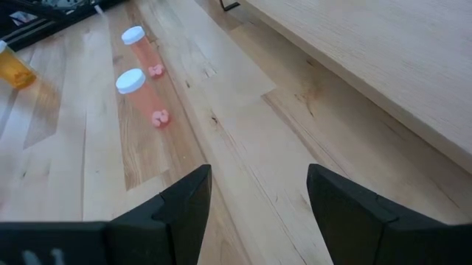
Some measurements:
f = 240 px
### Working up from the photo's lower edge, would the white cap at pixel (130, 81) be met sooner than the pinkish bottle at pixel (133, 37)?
yes

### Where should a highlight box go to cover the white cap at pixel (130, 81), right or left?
left

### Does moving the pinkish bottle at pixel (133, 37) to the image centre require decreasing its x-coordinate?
no

